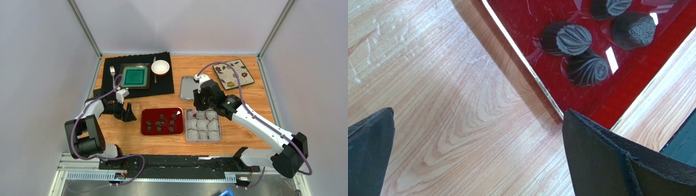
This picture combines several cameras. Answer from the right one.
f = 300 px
Estimate, in the real 3D scene, the distance from point (363, 83) to point (574, 55). Give it in metres. No need to be exact.
0.15
point (538, 100) vs point (363, 83), which is further away
point (538, 100)
Give me the range from the camera to point (499, 181). Give it in metres. No need to be exact.
0.22
Report the depth value at point (604, 16). Give it in metres. No need to be exact.
0.23
What depth does the camera see point (636, 25) at (metres)? No need to be exact.
0.24
How far does the camera sit from point (559, 13) (metres)? No need to be exact.
0.22
Estimate depth: point (574, 55). Give it in metres. No need to be exact.
0.23
